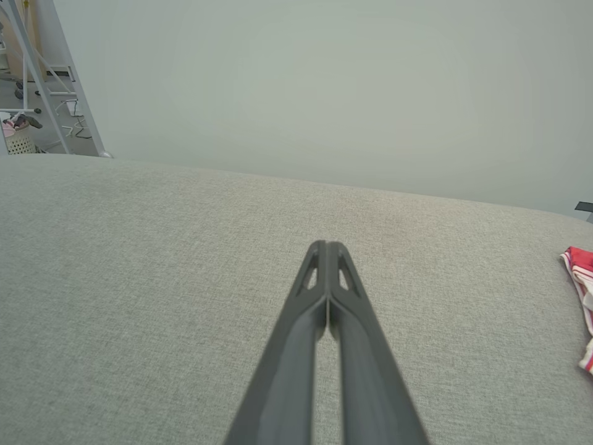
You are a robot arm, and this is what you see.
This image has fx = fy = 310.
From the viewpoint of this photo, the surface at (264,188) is 0.445 m away.
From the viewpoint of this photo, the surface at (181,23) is 0.595 m away.
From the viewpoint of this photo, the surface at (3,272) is 0.299 m away.
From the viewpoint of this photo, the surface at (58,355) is 0.233 m away.
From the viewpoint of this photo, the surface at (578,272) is 0.285 m away.
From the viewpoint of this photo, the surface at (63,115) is 1.951 m away.
